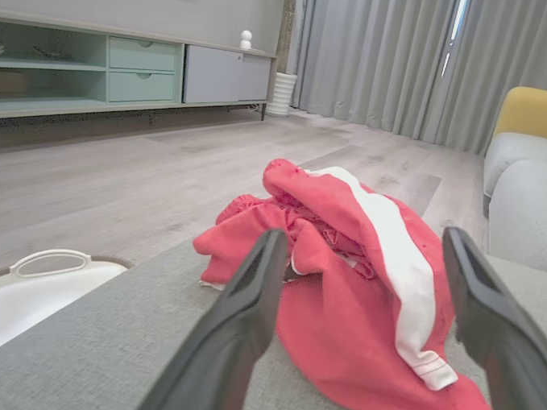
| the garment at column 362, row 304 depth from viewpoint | 0.24 meters |
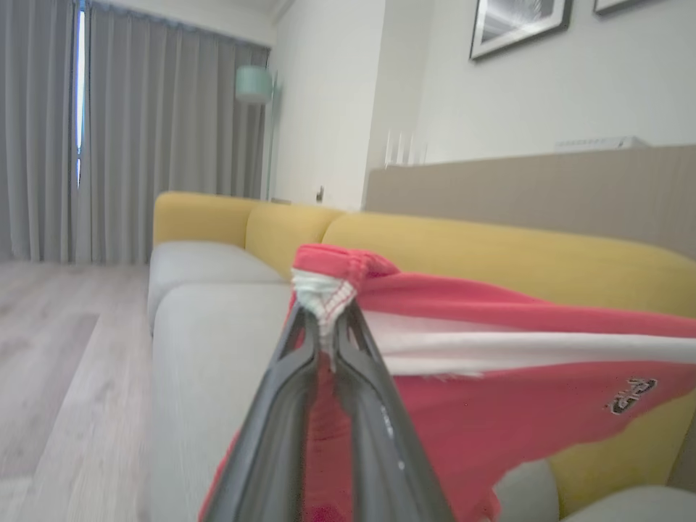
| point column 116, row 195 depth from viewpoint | 2.77 meters |
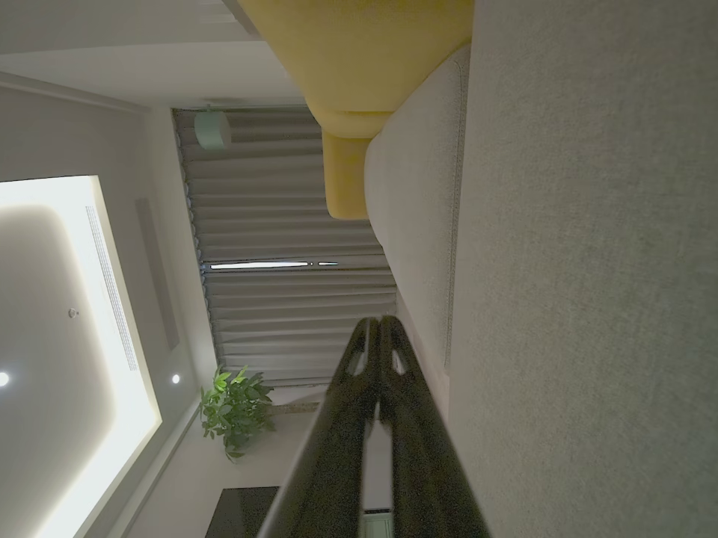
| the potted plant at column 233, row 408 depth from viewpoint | 3.22 meters |
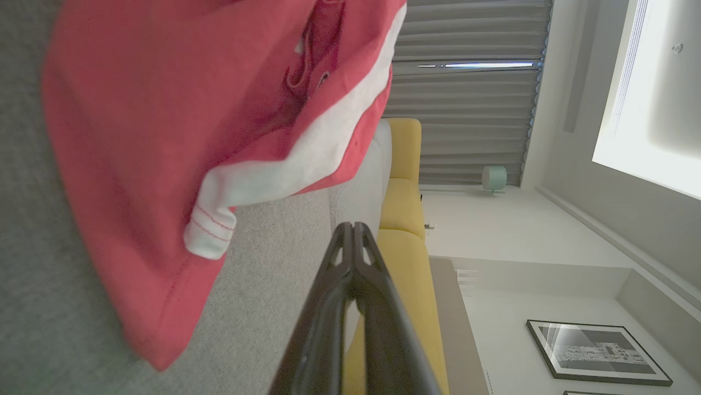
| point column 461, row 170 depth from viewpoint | 3.55 meters |
